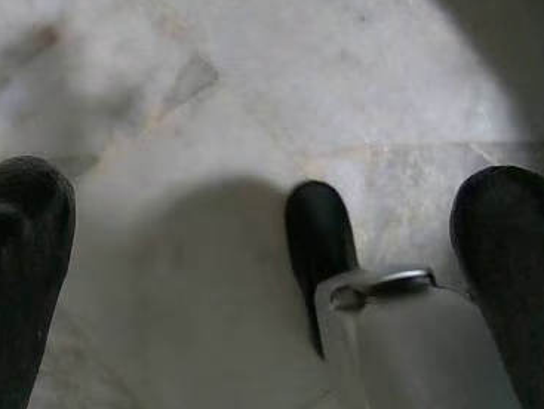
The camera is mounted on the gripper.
What is the depth value of the point at (129,289)? -> Close to 67.5 cm.
I want to know how far the point at (242,251) is from the camera. -> Approximately 67.0 cm.
Say the depth of the point at (55,227). -> About 8.9 cm from the camera.
Camera distance of the point at (217,156)? -> 66.0 cm or so.
Find the distance between the point at (117,270) and the camera. -> Depth: 67.4 cm.
Estimate the camera's range to the point at (366,128). -> It's roughly 65.6 cm from the lens.
Range to the point at (389,5)? -> 64.4 cm from the camera.
